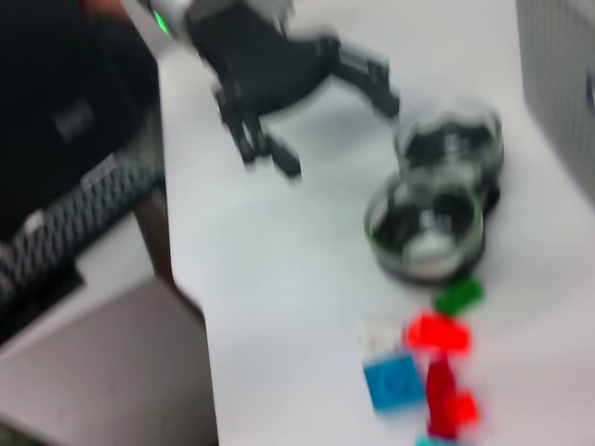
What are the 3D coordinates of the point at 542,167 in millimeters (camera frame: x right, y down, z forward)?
(175, -43, 415)

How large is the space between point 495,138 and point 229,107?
0.18 m

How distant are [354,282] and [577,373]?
15.1cm

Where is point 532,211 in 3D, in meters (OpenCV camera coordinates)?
(0.159, -0.010, 0.393)

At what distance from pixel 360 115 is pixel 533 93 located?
15.6cm

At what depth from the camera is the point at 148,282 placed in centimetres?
77.5

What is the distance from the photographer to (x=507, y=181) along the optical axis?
16.43 inches

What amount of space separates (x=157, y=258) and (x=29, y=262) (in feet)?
0.64

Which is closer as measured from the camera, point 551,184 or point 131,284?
point 551,184

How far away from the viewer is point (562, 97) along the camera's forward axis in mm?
358

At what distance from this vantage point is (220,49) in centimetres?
39.0

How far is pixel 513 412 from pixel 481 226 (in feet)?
0.36

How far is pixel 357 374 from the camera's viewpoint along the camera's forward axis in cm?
35.9

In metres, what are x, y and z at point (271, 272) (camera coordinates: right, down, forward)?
(-0.025, 0.036, 0.435)

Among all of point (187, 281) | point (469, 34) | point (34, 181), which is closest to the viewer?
point (187, 281)

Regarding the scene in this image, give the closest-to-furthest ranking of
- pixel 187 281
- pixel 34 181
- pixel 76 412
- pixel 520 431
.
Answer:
pixel 520 431 → pixel 187 281 → pixel 34 181 → pixel 76 412

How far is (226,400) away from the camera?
37.8 cm

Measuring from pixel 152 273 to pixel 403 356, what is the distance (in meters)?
0.51

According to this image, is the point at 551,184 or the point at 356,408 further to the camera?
the point at 551,184

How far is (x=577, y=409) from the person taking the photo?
305 mm

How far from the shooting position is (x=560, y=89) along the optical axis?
0.36 metres

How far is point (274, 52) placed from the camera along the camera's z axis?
0.38 metres
